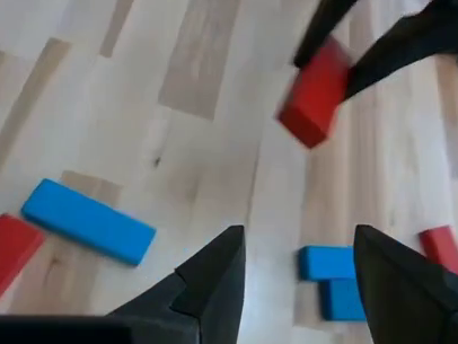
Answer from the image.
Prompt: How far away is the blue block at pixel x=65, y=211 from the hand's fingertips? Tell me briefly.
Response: The blue block at pixel x=65, y=211 is located 0.168 meters from the end effector's fingertips.

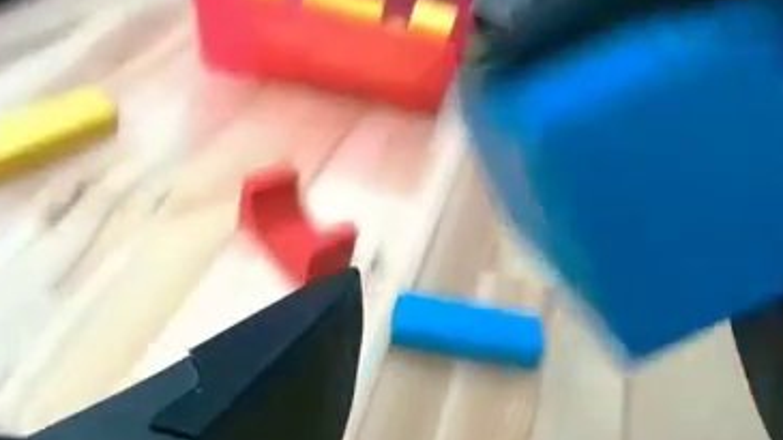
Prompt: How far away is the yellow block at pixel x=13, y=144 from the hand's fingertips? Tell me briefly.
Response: The yellow block at pixel x=13, y=144 is located 0.345 meters from the end effector's fingertips.

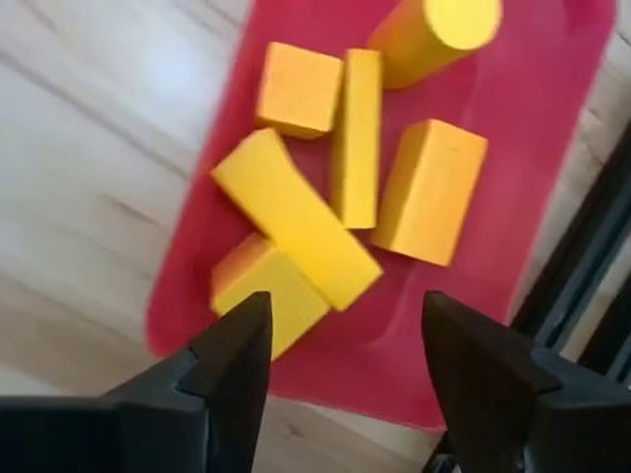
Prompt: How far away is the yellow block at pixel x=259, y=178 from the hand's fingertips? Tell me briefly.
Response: The yellow block at pixel x=259, y=178 is located 0.069 meters from the end effector's fingertips.

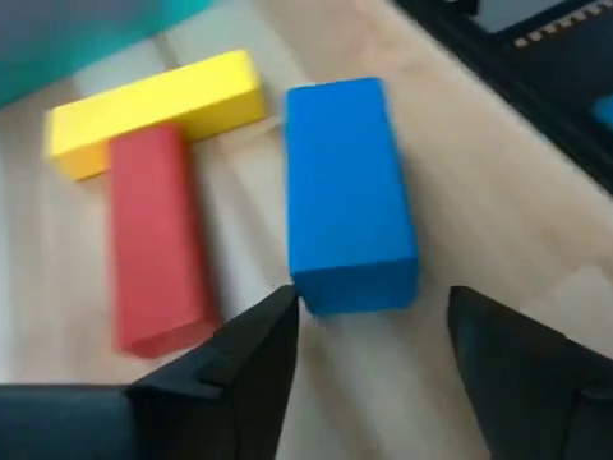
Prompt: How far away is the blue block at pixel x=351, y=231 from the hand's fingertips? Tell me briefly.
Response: The blue block at pixel x=351, y=231 is located 0.024 meters from the end effector's fingertips.

